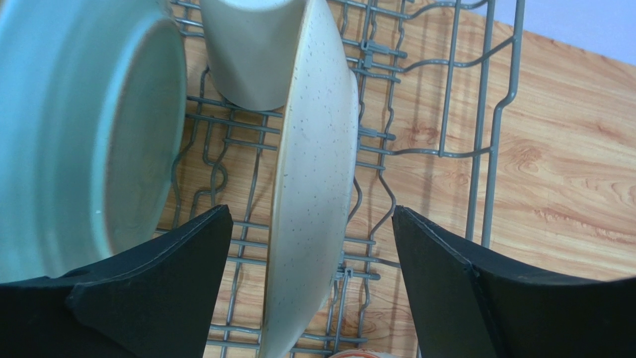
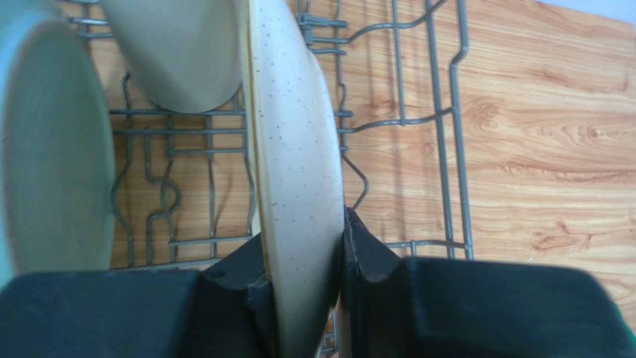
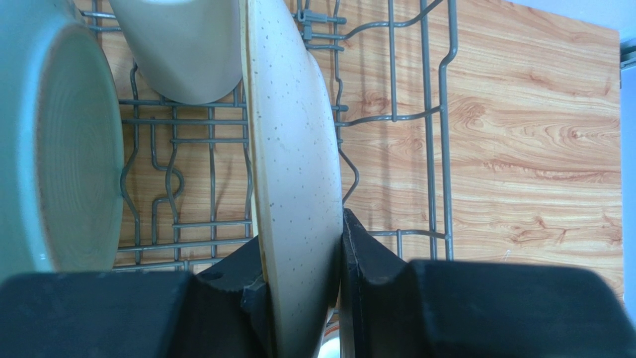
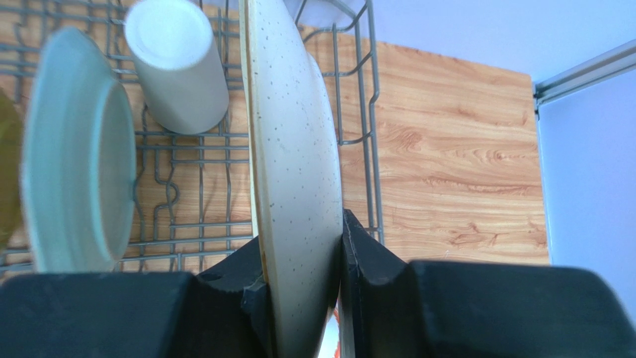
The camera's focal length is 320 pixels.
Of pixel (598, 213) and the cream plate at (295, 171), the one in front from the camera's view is the cream plate at (295, 171).
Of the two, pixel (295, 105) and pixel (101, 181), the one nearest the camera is pixel (295, 105).
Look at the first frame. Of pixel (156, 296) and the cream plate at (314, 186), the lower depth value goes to pixel (156, 296).
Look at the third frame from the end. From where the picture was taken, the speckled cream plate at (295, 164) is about 8.3 centimetres away.
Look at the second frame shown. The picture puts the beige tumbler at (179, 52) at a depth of 17.4 centimetres.
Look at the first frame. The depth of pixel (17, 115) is 9.7 centimetres.
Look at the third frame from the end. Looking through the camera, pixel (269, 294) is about 7.7 centimetres away.
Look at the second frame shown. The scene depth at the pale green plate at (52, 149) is 13.8 centimetres.
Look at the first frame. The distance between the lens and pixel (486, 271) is 7.3 centimetres.
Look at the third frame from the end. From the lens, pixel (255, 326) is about 7.2 centimetres away.
